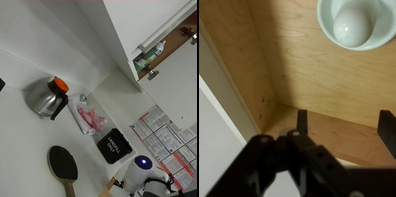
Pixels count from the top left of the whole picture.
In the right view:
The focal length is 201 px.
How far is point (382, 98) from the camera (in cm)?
34.3
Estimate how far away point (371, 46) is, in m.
0.247
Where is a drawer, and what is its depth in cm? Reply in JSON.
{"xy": [348, 79], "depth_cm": 33.8}
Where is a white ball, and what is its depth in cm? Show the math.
Location: (353, 29)
Endpoints: (333, 27), (372, 27)
Apparent size = 372 - 333 = 39 px
True size ≈ 3.8 cm
Depth = focal length * true size / apparent size = 201 * 3.8 / 39 = 19.6 cm
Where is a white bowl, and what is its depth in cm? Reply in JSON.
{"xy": [389, 22], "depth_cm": 21.8}
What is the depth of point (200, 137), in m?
0.528
